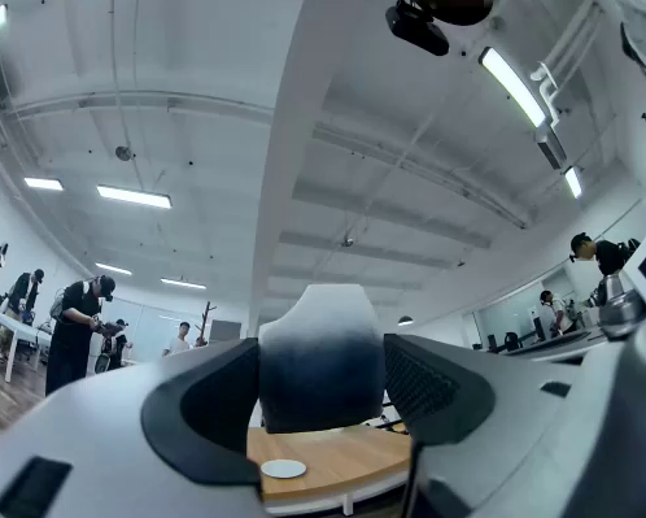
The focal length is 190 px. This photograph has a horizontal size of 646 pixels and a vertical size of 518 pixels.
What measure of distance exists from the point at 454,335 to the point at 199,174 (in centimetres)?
889.3

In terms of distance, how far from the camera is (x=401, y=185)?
3.204 meters

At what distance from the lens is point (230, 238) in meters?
4.410

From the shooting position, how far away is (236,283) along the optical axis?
6650mm

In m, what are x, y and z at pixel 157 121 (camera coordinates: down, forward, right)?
(-1.912, 1.894, -2.359)

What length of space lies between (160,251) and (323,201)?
5022mm

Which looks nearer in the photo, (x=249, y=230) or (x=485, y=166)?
(x=485, y=166)

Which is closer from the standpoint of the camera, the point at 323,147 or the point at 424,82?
the point at 424,82

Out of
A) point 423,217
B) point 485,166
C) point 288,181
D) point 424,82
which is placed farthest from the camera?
point 423,217

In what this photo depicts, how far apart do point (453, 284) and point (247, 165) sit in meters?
7.416

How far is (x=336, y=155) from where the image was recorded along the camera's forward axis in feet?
8.820

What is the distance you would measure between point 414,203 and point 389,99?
7.261 ft

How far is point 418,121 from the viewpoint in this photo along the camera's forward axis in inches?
79.20

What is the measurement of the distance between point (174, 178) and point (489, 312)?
1016.5 centimetres

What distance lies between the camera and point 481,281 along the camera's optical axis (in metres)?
5.593

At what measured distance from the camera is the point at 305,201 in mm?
3286

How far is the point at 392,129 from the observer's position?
2.115m

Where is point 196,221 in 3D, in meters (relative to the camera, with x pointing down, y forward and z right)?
(-0.800, 3.832, -2.788)

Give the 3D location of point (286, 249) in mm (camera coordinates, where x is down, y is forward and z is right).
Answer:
(-228, 4927, -941)

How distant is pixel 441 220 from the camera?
4049mm

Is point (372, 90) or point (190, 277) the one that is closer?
point (372, 90)

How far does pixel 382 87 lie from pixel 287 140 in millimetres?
1696

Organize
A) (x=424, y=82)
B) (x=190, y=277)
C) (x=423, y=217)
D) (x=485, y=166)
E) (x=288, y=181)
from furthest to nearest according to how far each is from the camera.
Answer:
(x=190, y=277) → (x=423, y=217) → (x=485, y=166) → (x=424, y=82) → (x=288, y=181)
